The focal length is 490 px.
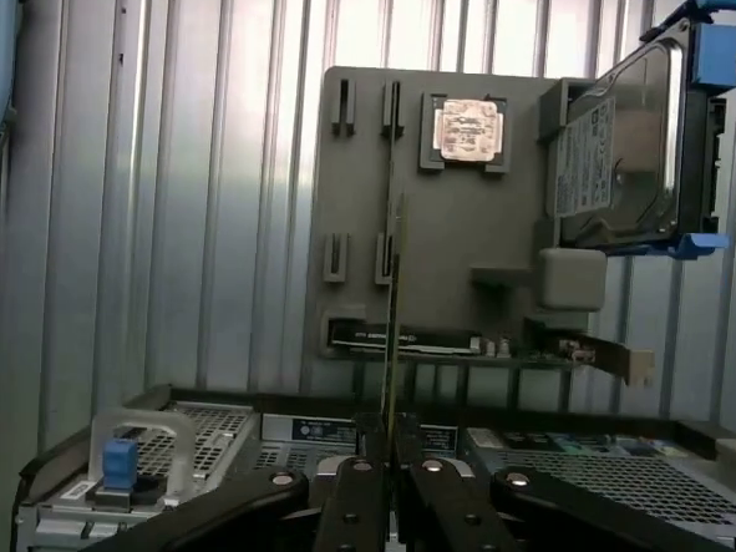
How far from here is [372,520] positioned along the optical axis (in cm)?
8.4

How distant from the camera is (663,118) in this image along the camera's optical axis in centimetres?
22.9

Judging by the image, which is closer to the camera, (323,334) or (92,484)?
(92,484)

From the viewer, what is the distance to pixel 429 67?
36.9 cm

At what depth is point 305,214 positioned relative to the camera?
365 mm

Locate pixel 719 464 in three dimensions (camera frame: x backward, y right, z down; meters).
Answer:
(-0.320, 0.228, 0.122)

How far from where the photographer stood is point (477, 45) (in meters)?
0.371

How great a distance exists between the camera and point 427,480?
10.2 centimetres

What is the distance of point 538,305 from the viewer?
0.778ft

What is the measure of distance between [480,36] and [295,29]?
13.9 cm

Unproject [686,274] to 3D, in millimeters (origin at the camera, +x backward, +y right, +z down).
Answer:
(-380, 245, -1)

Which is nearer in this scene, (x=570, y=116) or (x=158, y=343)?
(x=570, y=116)

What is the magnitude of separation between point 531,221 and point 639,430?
174 millimetres

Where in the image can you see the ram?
(392, 297)

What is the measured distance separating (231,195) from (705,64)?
291mm

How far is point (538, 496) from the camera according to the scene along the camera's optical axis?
0.310ft

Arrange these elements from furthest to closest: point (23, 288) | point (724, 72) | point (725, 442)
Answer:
point (23, 288) → point (725, 442) → point (724, 72)

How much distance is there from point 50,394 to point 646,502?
396mm
